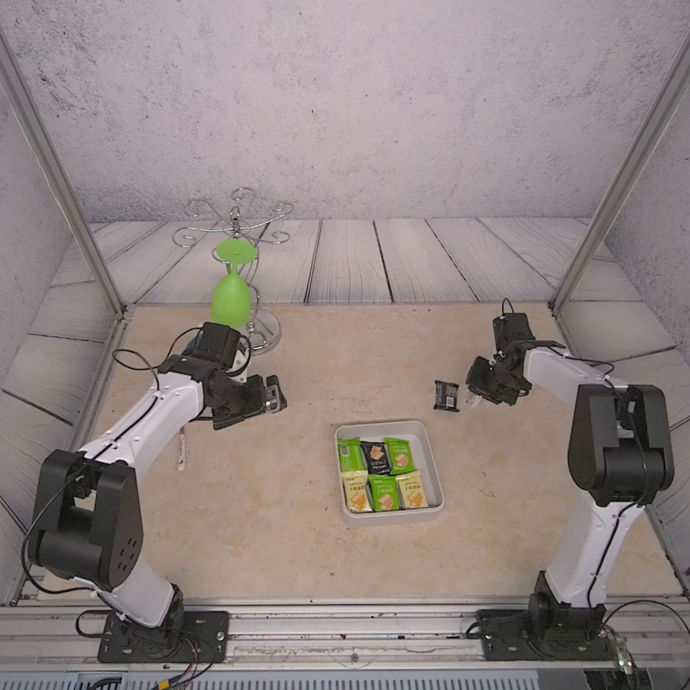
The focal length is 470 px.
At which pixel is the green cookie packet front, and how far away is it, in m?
(385, 489), 0.881 m
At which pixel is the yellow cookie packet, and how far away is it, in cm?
(355, 484), 88.5 cm
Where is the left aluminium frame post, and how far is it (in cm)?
(68, 196), 100.2 cm
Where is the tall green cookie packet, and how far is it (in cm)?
(352, 459), 92.0 cm
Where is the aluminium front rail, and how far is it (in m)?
(260, 637), 0.758 m
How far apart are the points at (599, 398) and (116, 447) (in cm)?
55.2
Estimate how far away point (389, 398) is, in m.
1.049
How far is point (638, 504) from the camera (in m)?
0.551
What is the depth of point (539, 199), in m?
1.044
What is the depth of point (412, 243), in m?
1.131
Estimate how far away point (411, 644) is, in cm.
74.4
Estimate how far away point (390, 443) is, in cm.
96.2
